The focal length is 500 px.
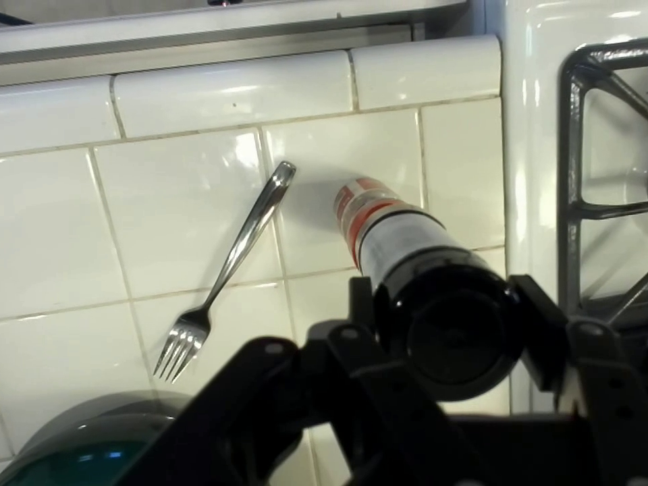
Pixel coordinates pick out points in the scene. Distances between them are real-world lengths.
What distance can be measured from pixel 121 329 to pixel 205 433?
0.306 meters

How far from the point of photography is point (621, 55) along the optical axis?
13.50 inches

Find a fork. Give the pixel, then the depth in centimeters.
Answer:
(234, 262), 35.5 centimeters

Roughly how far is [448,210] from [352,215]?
117 millimetres

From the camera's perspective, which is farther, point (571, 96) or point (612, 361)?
point (571, 96)

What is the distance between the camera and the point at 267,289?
0.369 meters

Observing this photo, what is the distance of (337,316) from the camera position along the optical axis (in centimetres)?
37.7

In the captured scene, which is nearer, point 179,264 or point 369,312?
point 369,312

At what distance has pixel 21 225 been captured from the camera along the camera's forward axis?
34.7cm

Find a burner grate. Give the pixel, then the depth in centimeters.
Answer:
(573, 169), 36.2 centimeters

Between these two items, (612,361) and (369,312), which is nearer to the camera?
(612,361)

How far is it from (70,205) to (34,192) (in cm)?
2.3

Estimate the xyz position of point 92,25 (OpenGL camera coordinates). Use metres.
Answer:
(-0.165, 0.156, -0.367)

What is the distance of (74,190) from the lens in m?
0.343

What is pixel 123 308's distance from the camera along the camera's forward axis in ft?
1.199

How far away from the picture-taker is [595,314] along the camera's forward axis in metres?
0.390

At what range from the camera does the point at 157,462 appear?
8.5cm

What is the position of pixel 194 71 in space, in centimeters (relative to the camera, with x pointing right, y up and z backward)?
(-8.6, 11.4, -33.5)

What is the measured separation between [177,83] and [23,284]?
176 mm
